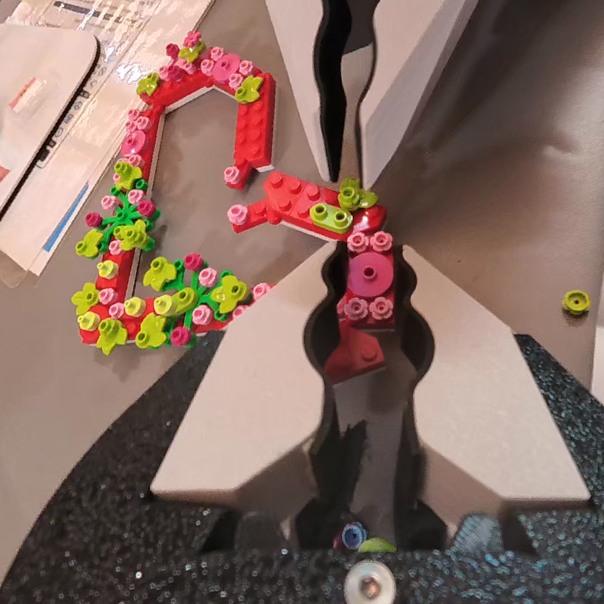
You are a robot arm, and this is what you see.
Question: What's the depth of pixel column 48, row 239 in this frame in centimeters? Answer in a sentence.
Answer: Pixel column 48, row 239 sits about 26.1 cm away.

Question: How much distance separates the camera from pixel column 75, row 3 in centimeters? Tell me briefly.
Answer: Approximately 33.6 cm.

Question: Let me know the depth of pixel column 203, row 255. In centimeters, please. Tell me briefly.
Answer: Depth: 20.3 cm.

